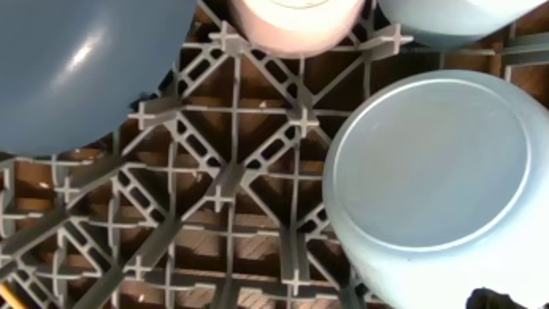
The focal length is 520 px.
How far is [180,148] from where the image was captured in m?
0.321

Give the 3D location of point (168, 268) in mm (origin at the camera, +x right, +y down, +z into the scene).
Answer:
(-69, 74, 329)

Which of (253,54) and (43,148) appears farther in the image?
(253,54)

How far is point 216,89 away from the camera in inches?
12.45

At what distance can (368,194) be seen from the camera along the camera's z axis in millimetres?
237

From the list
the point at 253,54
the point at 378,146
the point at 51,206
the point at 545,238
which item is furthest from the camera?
the point at 51,206

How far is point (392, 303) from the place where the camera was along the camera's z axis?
24.4 cm

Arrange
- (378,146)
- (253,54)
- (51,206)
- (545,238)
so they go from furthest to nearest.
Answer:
(51,206) > (253,54) > (378,146) > (545,238)

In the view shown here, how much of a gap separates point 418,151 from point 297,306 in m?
0.153

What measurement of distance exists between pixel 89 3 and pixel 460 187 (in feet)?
0.554

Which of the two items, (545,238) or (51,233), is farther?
(51,233)

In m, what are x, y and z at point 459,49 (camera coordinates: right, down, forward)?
(0.103, -0.059, 0.309)

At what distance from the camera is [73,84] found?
0.221 metres

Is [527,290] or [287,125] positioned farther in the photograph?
[287,125]

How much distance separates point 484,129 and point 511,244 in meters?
0.047

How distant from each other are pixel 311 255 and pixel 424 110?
0.126 m

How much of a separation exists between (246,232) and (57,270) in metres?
0.128

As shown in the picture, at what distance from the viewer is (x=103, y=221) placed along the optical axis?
0.322m

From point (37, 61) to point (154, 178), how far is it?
0.420 feet

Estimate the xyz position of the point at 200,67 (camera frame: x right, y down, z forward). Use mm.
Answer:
(-46, -54, 313)

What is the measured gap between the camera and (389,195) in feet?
0.761

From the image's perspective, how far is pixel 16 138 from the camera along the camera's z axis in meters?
0.237

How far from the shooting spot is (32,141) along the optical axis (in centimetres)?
24.1
